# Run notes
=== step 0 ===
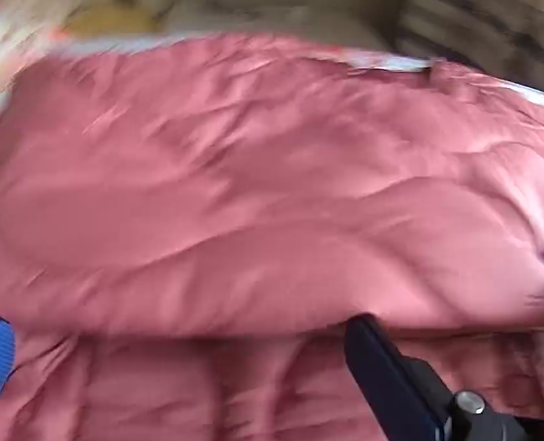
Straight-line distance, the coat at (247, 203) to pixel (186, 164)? Straight line: 3.1 centimeters.
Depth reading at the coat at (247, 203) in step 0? About 14.4 centimeters.
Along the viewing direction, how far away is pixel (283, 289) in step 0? Around 12.5 centimeters.
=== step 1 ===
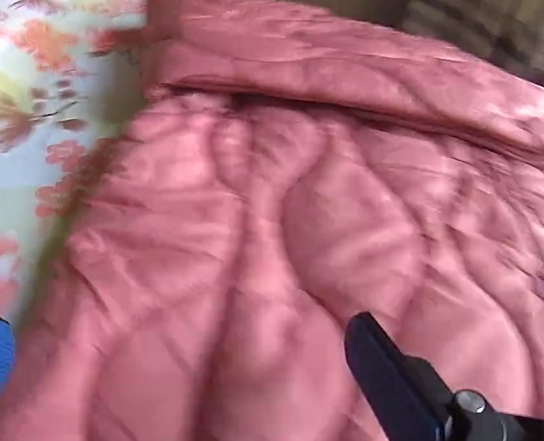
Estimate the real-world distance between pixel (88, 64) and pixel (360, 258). It comes to 28.9 centimeters.
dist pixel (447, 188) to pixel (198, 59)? That's roughly 17.6 centimeters.
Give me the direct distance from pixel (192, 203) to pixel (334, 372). Roughly 9.6 centimeters in a straight line.
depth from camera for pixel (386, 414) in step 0 The depth is 9.2 centimeters.
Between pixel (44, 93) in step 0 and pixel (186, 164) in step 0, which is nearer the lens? Going with pixel (186, 164) in step 0.
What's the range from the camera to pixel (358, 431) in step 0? It's 12.0 centimeters away.
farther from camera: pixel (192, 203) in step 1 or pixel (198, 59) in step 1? It would be pixel (198, 59) in step 1.
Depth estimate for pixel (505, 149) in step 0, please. Around 19.4 centimeters.
